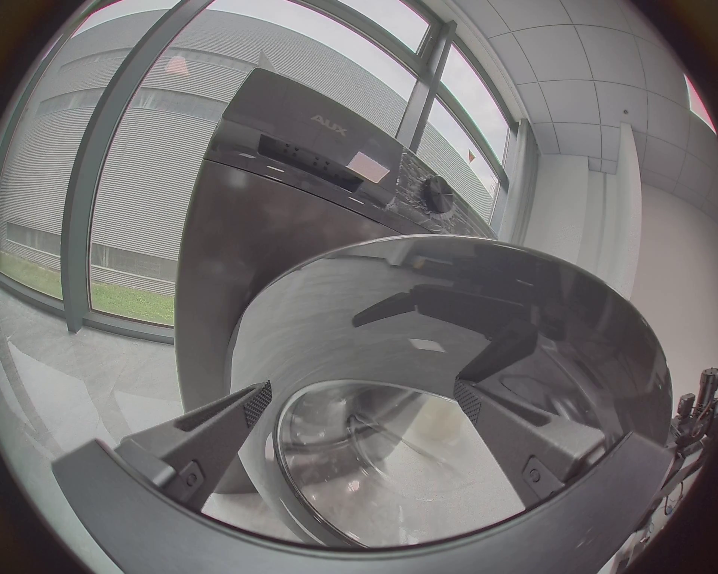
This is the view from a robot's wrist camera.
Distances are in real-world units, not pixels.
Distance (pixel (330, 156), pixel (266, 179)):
0.070 metres
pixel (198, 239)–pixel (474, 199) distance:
1.976 metres
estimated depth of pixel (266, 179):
0.168 metres
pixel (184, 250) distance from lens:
0.152 metres
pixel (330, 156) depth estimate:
0.180 metres
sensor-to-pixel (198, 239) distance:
0.156 metres
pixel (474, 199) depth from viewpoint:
1.519 metres
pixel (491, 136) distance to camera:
1.413 metres
